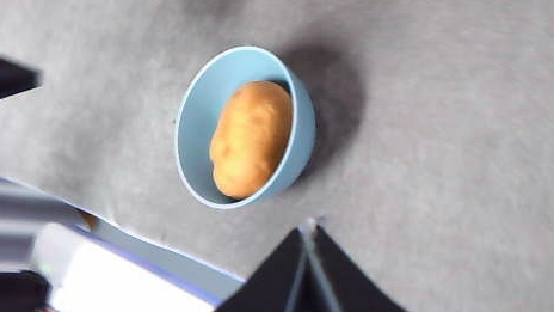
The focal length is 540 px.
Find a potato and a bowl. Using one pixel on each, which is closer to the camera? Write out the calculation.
Potato: pixel (250, 138), depth ≈ 38.1 cm
Bowl: pixel (242, 65), depth ≈ 42.0 cm
Comparison: 38.1 < 42.0
Closer to the camera: potato
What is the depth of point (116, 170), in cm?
55.7
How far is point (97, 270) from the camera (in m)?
0.547
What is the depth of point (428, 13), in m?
0.383
